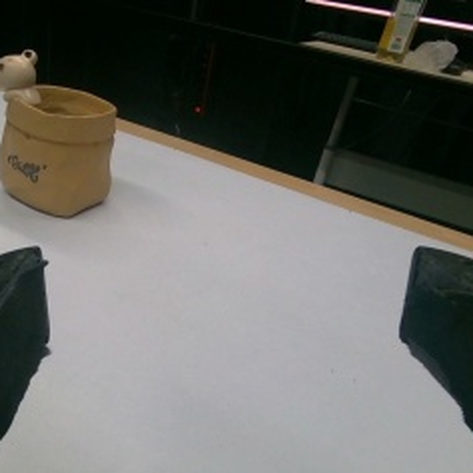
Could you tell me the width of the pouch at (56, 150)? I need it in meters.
0.079 meters
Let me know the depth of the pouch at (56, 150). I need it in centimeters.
29.3 centimeters
